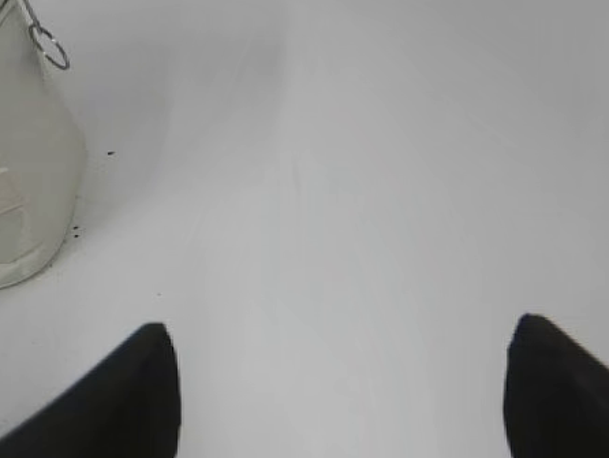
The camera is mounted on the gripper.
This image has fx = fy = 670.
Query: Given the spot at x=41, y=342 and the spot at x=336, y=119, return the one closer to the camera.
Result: The spot at x=41, y=342
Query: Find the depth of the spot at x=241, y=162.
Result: About 0.440 metres
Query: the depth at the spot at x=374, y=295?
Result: About 0.371 metres
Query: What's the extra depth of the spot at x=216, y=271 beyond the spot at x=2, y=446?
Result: About 0.307 metres
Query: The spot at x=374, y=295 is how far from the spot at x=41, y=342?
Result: About 0.182 metres
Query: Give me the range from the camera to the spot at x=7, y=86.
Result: About 0.340 metres
